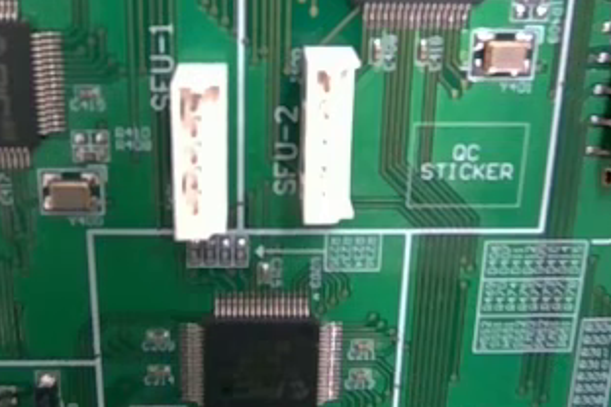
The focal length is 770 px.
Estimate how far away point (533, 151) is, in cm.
6.1
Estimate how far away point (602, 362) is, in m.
0.07
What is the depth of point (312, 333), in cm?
6.5
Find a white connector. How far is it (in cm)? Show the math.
Position in the image: (328, 79)
Edges: (328, 224), (332, 48)
Apparent span = √((332 - 328)² + (224 - 48)²) = 176 px
Actual span ≈ 1.3 cm
Depth = focal length · actual span / apparent span = 770 · 1.3 / 176 = 5.7 cm
